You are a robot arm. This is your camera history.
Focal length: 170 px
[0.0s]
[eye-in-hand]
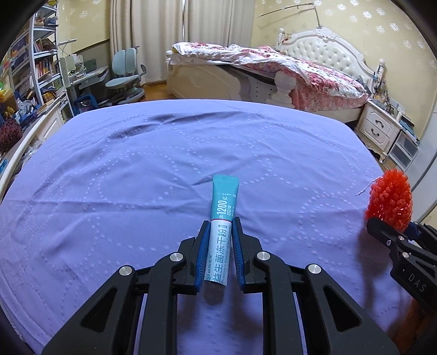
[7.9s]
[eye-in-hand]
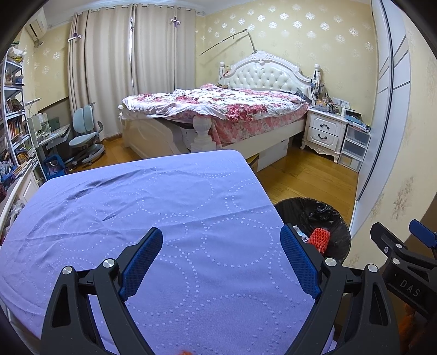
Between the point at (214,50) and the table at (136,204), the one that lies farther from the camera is the point at (214,50).
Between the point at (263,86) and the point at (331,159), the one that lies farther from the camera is the point at (263,86).
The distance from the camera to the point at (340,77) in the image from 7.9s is 143.0 centimeters.
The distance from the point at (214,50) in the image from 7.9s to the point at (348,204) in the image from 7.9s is 344.4 centimeters.
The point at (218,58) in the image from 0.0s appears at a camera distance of 79.3 centimeters.
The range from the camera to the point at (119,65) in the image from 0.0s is 150.0 centimeters.
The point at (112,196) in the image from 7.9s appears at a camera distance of 32.3 centimeters.
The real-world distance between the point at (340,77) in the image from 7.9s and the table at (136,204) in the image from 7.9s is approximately 253.7 centimeters.
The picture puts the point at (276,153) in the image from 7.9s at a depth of 160.1 centimeters.
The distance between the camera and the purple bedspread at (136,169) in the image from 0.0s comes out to 18.0 centimeters.
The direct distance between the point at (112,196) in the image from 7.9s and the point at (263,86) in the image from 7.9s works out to 263.7 centimeters.
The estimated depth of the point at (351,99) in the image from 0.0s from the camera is 94.4 centimeters.
